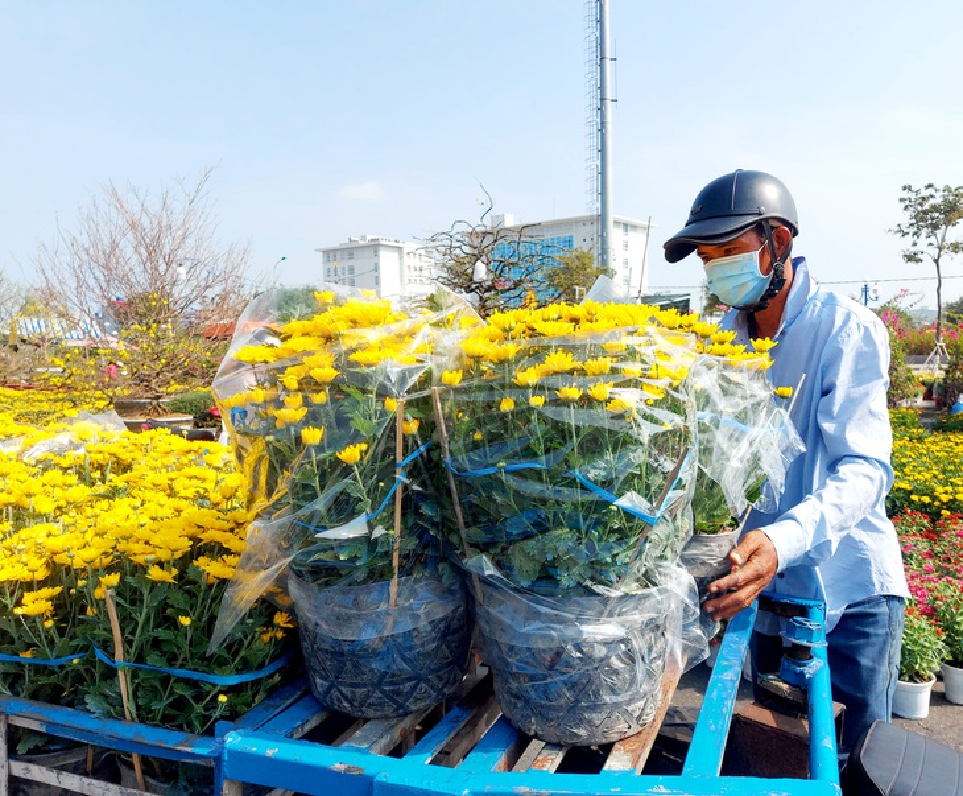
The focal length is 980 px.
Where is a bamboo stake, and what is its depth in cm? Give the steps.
Location: (453, 485)
Edge pixels: (434, 387), (479, 603)
Span in the image = √((479 − 434)² + (603 − 387)²) = 221 px
Physical span ≈ 30.6 cm
Distance from the camera = focal length × physical span ÷ span in the image = 980 × 30.6 ÷ 221 = 135.7 cm
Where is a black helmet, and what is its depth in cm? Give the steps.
Location: (732, 211)
Edge pixels: (664, 244), (785, 188)
Span in the image = √((785 − 664)² + (244 − 188)²) = 133 px
Physical span ≈ 26.9 cm
Distance from the camera = focal length × physical span ÷ span in the image = 980 × 26.9 ÷ 133 = 198.2 cm
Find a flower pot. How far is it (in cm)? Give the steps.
Location: (578, 660)
Edge pixels: (480, 647), (662, 668)
Span in the image = √((662 − 480)² + (668 − 647)²) = 183 px
Physical span ≈ 24.7 cm
Distance from the camera = focal length × physical span ÷ span in the image = 980 × 24.7 ÷ 183 = 132.3 cm
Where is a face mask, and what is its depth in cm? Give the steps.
Location: (738, 279)
Edge pixels: (706, 275), (768, 283)
Span in the image = √((768 − 706)² + (283 − 275)²) = 63 px
Physical span ≈ 12.7 cm
Distance from the camera = focal length × physical span ÷ span in the image = 980 × 12.7 ÷ 63 = 197.6 cm
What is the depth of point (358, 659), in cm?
138.9
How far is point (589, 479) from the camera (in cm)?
127.7
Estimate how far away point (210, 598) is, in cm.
159.8
